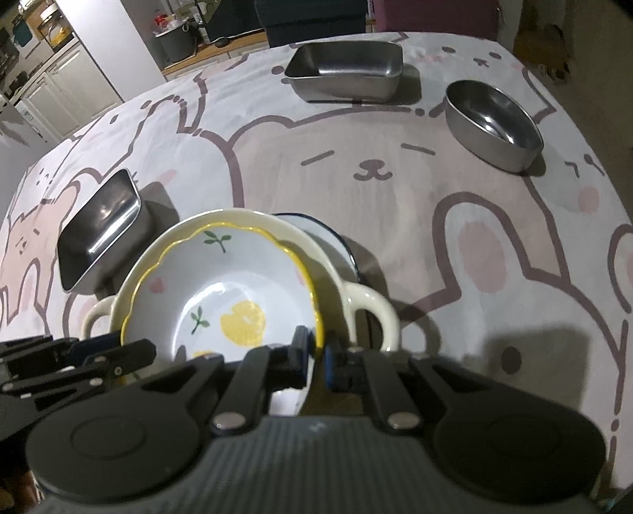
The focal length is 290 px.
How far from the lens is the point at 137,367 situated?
158mm

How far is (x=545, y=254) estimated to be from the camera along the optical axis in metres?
0.207

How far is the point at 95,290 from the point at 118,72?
224.4cm

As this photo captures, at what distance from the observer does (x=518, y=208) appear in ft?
0.748

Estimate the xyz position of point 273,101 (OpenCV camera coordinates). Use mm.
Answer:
(-57, -219, 338)

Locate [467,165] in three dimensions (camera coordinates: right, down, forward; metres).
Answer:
(0.149, -0.102, 0.253)

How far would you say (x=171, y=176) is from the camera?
12.44 inches

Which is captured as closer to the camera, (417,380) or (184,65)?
(417,380)

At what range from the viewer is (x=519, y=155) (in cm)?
21.0

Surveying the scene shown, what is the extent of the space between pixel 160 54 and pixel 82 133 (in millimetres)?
1719

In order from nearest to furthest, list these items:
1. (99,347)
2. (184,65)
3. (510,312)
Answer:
(99,347) < (510,312) < (184,65)

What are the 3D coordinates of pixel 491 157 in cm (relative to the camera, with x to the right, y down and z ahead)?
(17.1, -10.9, 23.7)

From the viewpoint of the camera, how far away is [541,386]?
169 mm

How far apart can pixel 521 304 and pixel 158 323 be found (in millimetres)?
280

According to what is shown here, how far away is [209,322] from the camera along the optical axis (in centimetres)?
18.8

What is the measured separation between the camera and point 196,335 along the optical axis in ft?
0.616

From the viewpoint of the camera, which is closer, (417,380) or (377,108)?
(417,380)

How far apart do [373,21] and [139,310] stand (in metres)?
2.064

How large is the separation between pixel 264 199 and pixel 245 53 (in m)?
1.960

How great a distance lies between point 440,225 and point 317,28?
102.8cm

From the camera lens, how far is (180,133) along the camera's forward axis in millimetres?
348

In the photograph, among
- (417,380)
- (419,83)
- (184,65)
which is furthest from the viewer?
(184,65)
